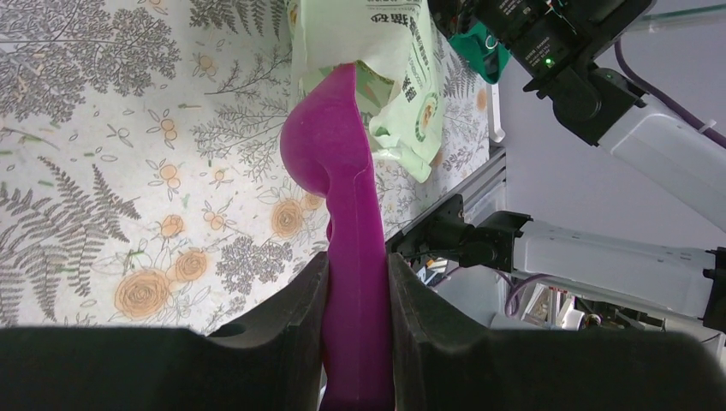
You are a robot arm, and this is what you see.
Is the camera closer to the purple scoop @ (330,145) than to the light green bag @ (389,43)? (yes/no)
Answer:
yes
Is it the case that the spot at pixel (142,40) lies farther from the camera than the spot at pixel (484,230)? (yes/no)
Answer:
no
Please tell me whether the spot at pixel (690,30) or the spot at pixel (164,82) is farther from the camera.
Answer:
the spot at pixel (690,30)
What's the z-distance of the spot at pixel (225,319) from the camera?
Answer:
about 349 mm
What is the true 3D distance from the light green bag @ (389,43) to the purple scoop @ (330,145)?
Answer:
about 94 mm
